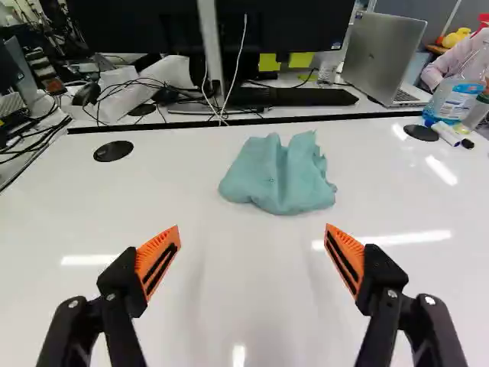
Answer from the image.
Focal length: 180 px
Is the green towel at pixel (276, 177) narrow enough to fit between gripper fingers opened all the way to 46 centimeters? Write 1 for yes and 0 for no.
1
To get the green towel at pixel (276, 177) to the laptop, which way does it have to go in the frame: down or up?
up
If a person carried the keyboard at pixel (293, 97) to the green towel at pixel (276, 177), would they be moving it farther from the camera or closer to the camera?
closer
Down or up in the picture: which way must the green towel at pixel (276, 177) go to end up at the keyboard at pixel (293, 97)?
up
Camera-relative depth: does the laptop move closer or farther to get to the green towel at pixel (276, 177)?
closer
